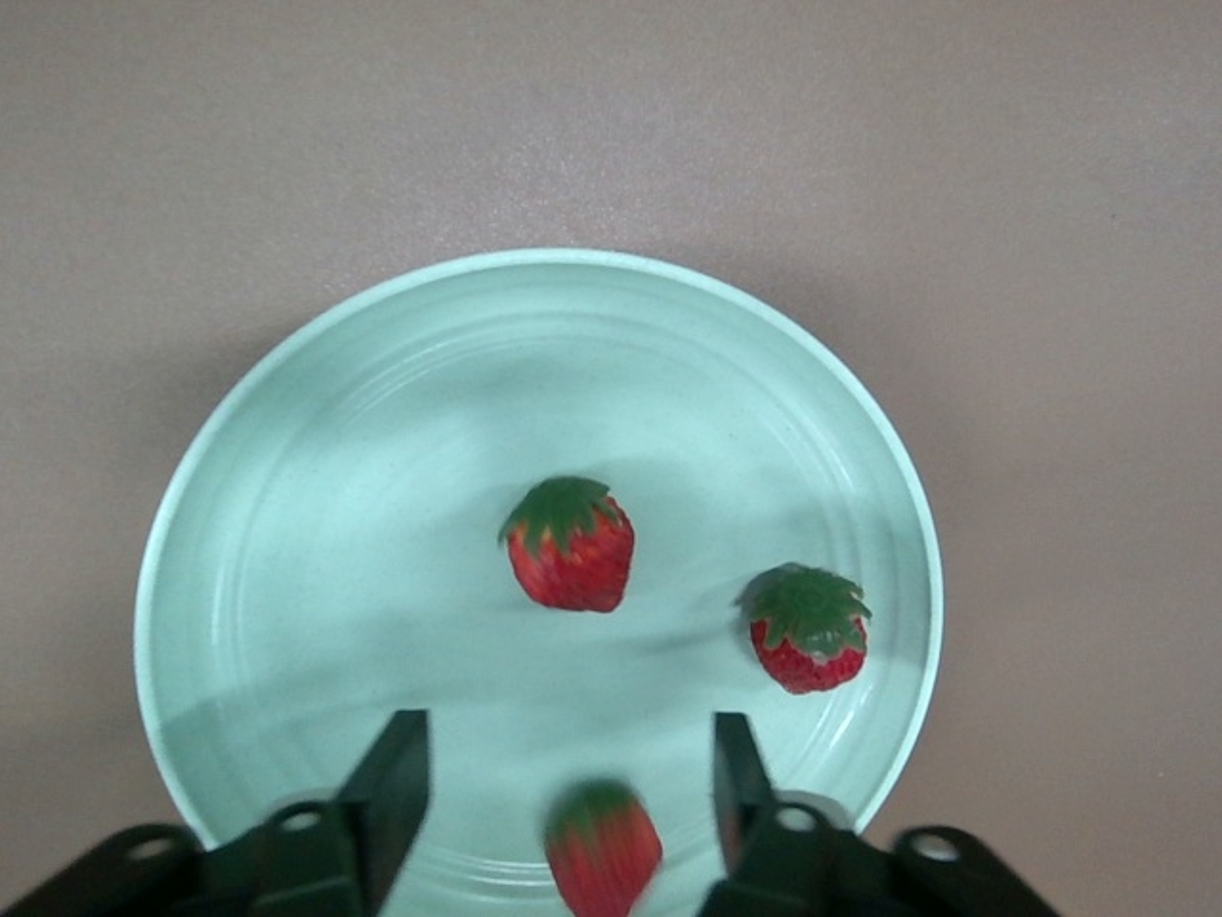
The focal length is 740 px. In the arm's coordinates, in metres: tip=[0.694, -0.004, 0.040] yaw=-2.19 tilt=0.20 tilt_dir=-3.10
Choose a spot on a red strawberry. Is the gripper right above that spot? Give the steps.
Red strawberry: at (569, 535)
Spot straight below the gripper: (561, 666)
Offset right in the picture ≈ 0.002 m
Offset up in the picture ≈ 0.042 m
Picture right, in the arm's axes = (cos(yaw), sin(yaw)) = (cos(-2.19), sin(-2.19)) = (-0.580, -0.814)
Picture up, in the arm's axes = (-sin(yaw), cos(yaw)) = (0.814, -0.580)
Move = offset right * picture right + offset up * picture up = 0.002 * (-0.580, -0.814) + 0.042 * (0.814, -0.580) = (0.033, -0.026) m
New position = tip + move = (0.694, -0.004) + (0.033, -0.026) = (0.727, -0.030) m
Distance to move = sqrt(0.033^2 + (-0.026)^2) = 0.042 m
Lined up (within 0.02 m)? 0.042 >= 0.02, so no
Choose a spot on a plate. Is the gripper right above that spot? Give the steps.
Plate: at (329, 587)
Spot straight below the gripper: (561, 666)
Offset right in the picture ≈ -0.057 m
Offset up in the picture ≈ 0.027 m
Picture right, in the arm's axes = (cos(yaw), sin(yaw)) = (cos(-2.19), sin(-2.19)) = (-0.580, -0.814)
Picture up, in the arm's axes = (-sin(yaw), cos(yaw)) = (0.814, -0.580)
Move = offset right * picture right + offset up * picture up = -0.057 * (-0.580, -0.814) + 0.027 * (0.814, -0.580) = (0.055, 0.031) m
New position = tip + move = (0.694, -0.004) + (0.055, 0.031) = (0.749, 0.027) m
Distance to move = sqrt(0.055^2 + 0.031^2) = 0.063 m
Lined up (within 0.02 m)? 0.063 >= 0.02, so no
